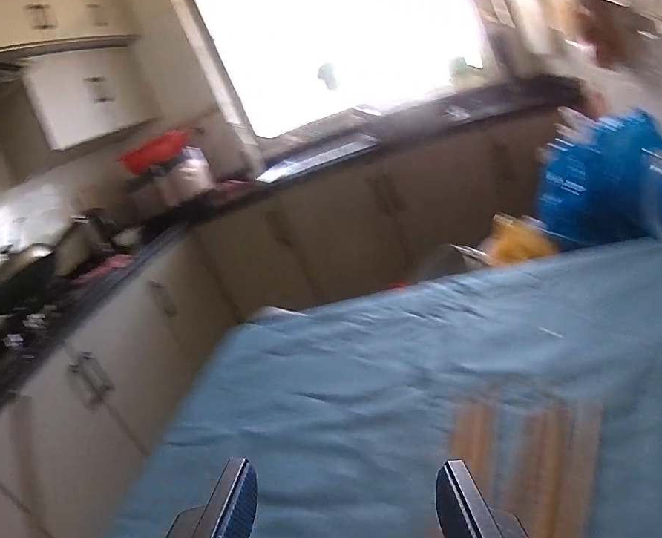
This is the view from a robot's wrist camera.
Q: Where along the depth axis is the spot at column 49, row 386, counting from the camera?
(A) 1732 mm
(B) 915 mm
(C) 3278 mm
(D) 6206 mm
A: B
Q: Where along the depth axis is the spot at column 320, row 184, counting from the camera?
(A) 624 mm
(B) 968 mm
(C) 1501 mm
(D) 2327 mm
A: C
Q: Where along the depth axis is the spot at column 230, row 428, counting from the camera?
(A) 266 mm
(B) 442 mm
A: B
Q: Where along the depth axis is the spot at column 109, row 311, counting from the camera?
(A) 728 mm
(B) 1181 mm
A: B
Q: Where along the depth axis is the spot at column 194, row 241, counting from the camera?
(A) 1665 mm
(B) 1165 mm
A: A
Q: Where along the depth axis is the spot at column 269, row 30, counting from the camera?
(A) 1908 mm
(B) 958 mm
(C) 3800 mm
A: A
